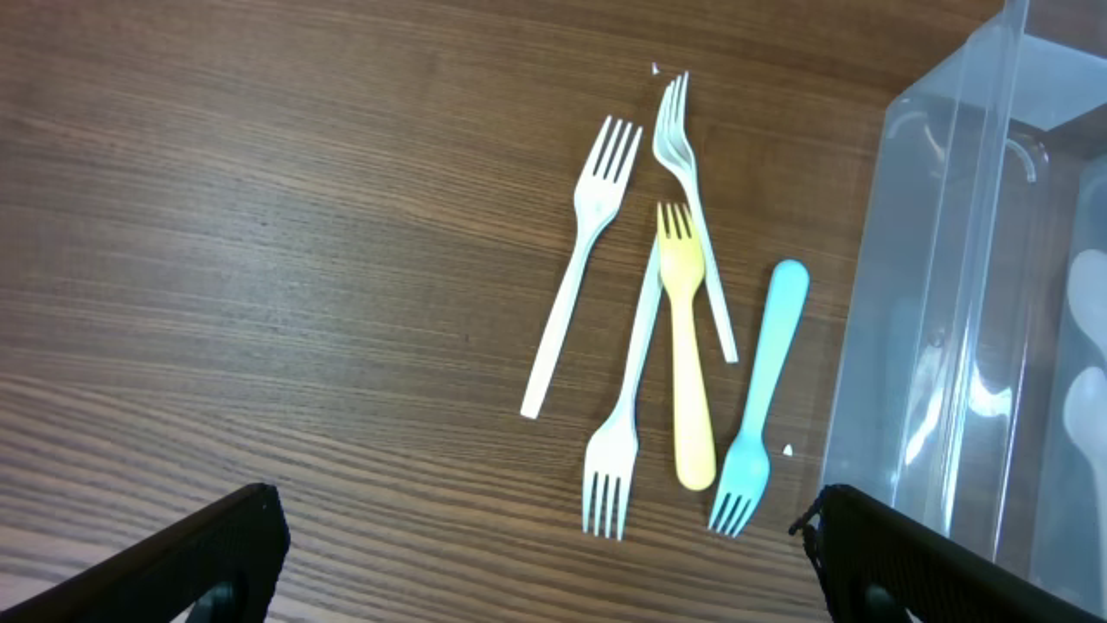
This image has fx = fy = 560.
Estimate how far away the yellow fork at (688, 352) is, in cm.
30.8
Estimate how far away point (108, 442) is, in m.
0.28
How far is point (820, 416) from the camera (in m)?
0.31
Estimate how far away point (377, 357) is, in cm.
29.8
